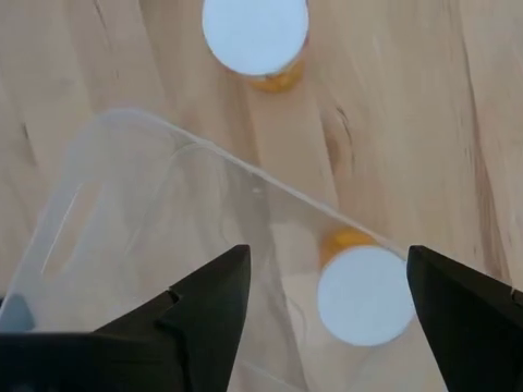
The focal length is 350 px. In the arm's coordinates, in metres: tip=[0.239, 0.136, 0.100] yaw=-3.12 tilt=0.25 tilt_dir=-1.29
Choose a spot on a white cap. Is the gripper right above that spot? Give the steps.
White cap: at (255, 28)
Where the gripper would land: (330, 208)
Error right in the image: about -0.033 m
Error up in the image: about 0.084 m
Image right, in the arm's axes = (cos(yaw), sin(yaw)) = (cos(-3.12), sin(-3.12)) = (-1.000, -0.022)
Image up, in the arm's axes = (-sin(yaw), cos(yaw)) = (0.022, -1.000)
Move = error right * image right + error up * image up = -0.033 * (-1.000, -0.022) + 0.084 * (0.022, -1.000) = (0.035, -0.083) m
Goal = tip + move = (0.239, 0.136) + (0.035, -0.083) = (0.274, 0.053) m
Distance to move = sqrt(0.035^2 + (-0.083)^2) = 0.090 m
Lined up (within 0.02 m)? 0.090 >= 0.02, so no
